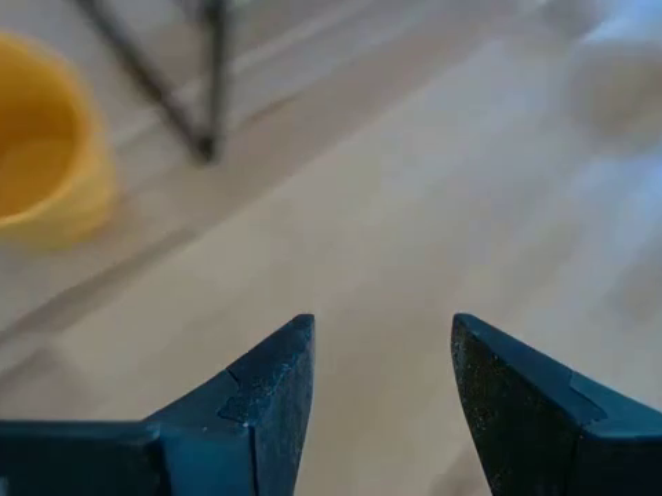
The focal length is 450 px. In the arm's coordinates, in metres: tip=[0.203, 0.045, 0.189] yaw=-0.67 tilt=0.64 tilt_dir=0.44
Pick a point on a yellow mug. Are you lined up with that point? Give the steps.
Yellow mug: at (3, 167)
Spot straight below the gripper: (262, 342)
Error right in the picture ≈ -0.162 m
Error up in the picture ≈ 0.104 m
Picture right, in the arm's axes = (cos(yaw), sin(yaw)) = (cos(-0.67), sin(-0.67)) = (0.784, -0.621)
Picture up, in the arm's axes = (-sin(yaw), cos(yaw)) = (0.621, 0.784)
Move = error right * picture right + error up * picture up = -0.162 * (0.784, -0.621) + 0.104 * (0.621, 0.784) = (-0.062, 0.182) m
Goal = tip + move = (0.203, 0.045) + (-0.062, 0.182) = (0.141, 0.227) m
Length of the move = sqrt((-0.062)^2 + 0.182^2) = 0.192 m
Lined up (within 0.02 m)? 0.192 >= 0.02, so no
